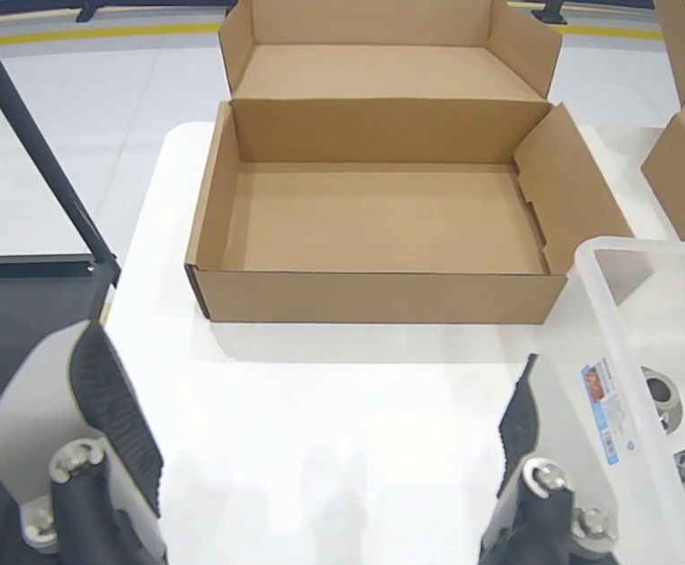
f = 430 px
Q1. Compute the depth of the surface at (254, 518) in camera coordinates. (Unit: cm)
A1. 24.3 cm

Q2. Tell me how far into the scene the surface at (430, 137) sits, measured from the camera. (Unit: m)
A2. 0.455 m

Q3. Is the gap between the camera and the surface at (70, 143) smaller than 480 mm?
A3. nope

